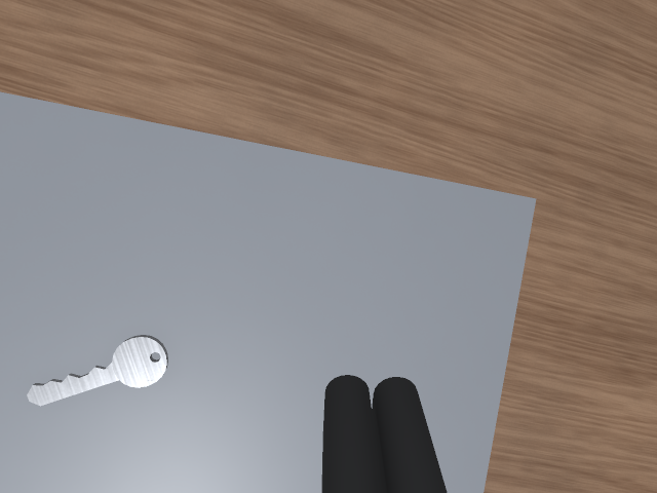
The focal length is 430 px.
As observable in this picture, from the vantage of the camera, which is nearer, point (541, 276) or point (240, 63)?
point (240, 63)

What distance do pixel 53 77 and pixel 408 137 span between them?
0.461ft

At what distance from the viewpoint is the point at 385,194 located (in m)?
0.185

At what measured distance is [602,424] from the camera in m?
0.212

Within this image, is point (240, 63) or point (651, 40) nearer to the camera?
point (240, 63)

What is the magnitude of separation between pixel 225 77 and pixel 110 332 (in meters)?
0.111

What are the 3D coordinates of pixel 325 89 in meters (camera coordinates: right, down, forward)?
(-0.001, -0.065, 0.178)

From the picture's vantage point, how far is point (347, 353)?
186 mm

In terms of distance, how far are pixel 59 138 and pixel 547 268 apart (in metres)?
0.215

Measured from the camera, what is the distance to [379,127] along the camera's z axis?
18.3 cm

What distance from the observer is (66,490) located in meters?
0.169

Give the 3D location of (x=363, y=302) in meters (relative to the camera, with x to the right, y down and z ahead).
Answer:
(0.015, 0.024, 0.186)

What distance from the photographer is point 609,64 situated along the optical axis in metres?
0.201

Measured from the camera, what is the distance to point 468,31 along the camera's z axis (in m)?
0.187

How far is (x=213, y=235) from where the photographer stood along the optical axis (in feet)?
0.567

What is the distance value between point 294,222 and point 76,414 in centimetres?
11.4

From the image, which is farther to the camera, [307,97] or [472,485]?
[472,485]

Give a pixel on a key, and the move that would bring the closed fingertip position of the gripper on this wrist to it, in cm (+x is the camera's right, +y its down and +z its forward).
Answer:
(122,368), offset (-8.8, 1.6, 8.3)
